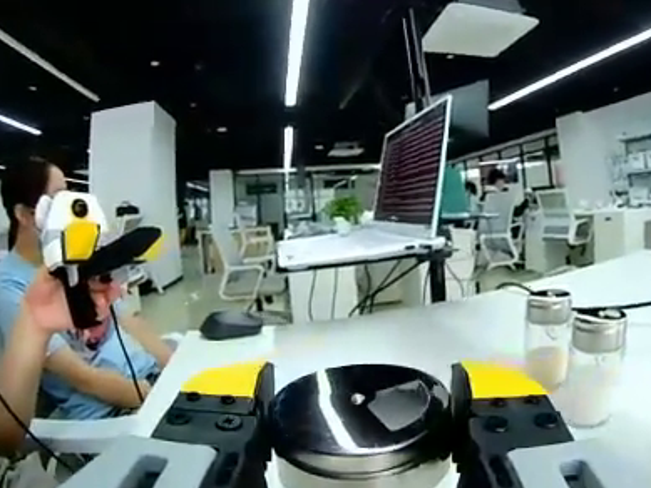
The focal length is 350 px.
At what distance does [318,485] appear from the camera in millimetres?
73

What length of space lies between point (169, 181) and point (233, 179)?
1.149m

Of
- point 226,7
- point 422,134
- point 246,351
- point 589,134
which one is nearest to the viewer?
point 246,351

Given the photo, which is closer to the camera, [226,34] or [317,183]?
[226,34]

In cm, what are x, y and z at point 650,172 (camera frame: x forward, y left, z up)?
(329.7, -451.2, 86.7)

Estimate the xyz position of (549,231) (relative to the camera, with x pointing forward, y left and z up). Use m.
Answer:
(3.239, -2.390, 0.085)

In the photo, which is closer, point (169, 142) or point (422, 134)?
point (422, 134)

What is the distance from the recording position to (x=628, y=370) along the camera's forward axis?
0.238 m

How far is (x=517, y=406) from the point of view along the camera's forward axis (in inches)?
2.70

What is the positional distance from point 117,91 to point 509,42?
4.963 m

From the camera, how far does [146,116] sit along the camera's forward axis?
13.775ft

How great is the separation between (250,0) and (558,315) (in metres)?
3.420

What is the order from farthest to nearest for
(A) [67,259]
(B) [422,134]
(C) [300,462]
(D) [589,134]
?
(D) [589,134], (B) [422,134], (A) [67,259], (C) [300,462]

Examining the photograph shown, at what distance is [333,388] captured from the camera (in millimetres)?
99

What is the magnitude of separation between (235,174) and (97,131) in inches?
97.17

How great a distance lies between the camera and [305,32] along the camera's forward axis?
2.857 m

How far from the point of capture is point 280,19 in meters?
2.969

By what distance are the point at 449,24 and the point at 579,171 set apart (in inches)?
128.47

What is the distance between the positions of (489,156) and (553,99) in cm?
143.8

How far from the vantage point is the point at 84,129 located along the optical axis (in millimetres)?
4469

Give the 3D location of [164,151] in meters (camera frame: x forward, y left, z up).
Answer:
(4.777, 2.440, 1.319)

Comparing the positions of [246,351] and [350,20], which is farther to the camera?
[350,20]

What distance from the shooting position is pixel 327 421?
0.275ft
